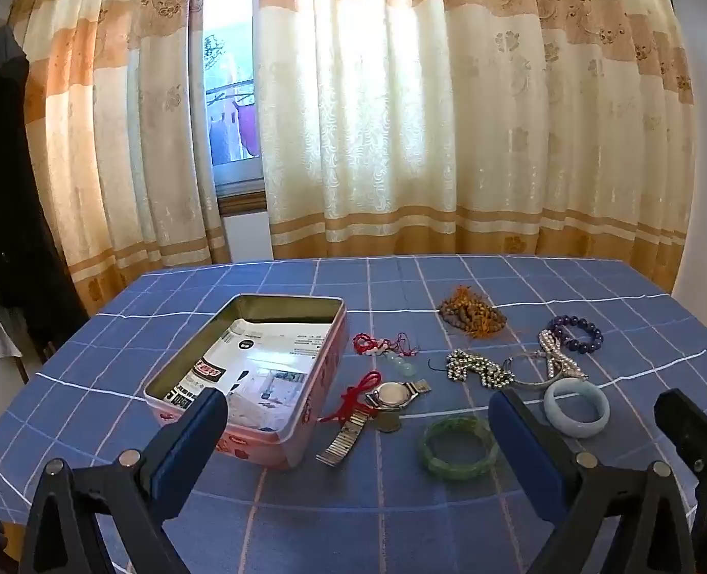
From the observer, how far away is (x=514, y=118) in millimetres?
754

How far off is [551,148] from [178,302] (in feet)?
3.689

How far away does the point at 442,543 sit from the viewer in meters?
0.147

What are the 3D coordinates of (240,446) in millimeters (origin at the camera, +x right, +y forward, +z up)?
(-87, 207, -121)

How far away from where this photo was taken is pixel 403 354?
33.8 cm

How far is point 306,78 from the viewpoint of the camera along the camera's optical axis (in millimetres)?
728

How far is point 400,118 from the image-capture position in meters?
0.796

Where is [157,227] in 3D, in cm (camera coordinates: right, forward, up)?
(-58.7, 79.9, 18.5)

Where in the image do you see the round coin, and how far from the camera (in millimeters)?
[388,422], 253 millimeters

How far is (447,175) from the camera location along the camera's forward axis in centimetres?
82.4

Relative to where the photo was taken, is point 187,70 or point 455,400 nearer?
point 455,400

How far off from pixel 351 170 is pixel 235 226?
43.3 cm

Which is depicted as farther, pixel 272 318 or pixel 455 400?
pixel 272 318

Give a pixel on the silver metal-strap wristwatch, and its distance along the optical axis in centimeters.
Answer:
(390, 393), 27.8 centimeters

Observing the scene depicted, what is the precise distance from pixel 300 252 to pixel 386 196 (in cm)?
30.7

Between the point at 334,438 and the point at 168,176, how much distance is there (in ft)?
2.783

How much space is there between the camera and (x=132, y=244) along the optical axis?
0.896 m

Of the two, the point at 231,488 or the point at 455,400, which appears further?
the point at 455,400

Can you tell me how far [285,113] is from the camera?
763 millimetres
